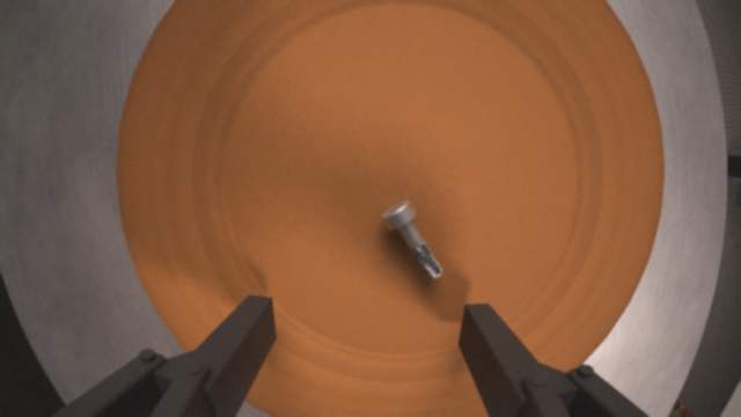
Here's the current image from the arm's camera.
- the plate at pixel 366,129 offset from the fingertips along pointing direction: 1 cm
- sideways move to the spot at pixel 268,232: Left: 4 cm
- the bolt left-right relation to gripper: Right
- the plate alignment move from the gripper axis: Left: 0 cm, up: 7 cm
